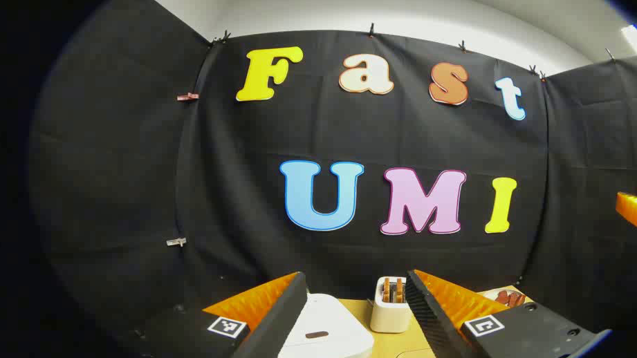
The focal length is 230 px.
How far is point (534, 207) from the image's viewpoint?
719 mm

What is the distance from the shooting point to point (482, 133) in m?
0.770

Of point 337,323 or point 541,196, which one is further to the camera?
point 541,196

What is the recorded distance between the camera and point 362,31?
85.0 cm

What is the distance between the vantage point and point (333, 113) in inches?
33.45

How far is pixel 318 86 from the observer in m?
0.858

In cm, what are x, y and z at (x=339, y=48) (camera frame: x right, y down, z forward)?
(7.1, -68.2, 85.4)

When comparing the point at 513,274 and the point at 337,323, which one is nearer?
the point at 337,323

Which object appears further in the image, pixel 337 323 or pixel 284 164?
pixel 284 164

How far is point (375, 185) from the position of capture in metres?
0.825

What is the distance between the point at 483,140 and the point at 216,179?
1191mm

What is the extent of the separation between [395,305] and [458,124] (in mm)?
833

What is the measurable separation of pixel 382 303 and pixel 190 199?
0.900m

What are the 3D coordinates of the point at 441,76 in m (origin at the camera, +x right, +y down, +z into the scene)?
(0.541, -0.536, 0.793)

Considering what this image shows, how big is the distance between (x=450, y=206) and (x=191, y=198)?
1126mm

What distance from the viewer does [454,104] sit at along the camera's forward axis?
0.788m

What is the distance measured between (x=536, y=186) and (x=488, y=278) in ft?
1.944

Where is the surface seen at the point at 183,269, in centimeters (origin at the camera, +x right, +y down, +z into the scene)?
(-67.7, 49.0, 85.5)

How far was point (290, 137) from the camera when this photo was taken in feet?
2.844

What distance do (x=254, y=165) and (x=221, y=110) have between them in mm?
345

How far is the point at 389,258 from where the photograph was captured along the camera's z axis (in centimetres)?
81.0
